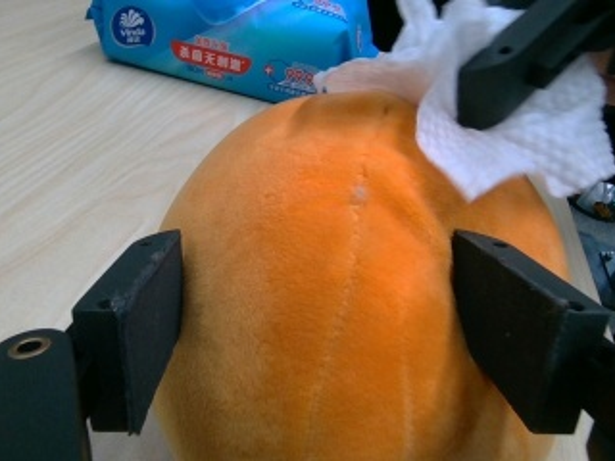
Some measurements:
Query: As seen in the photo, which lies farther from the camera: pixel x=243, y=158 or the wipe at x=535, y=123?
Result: Farther: the wipe at x=535, y=123
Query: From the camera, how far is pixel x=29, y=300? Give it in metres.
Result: Pixel x=29, y=300 sits about 0.160 m away.
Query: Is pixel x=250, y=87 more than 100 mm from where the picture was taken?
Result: Yes
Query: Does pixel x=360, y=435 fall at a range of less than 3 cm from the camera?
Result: No
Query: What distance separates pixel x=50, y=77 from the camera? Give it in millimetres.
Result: 287 mm from the camera.
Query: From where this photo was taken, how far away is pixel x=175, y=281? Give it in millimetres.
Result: Maybe 86 mm.
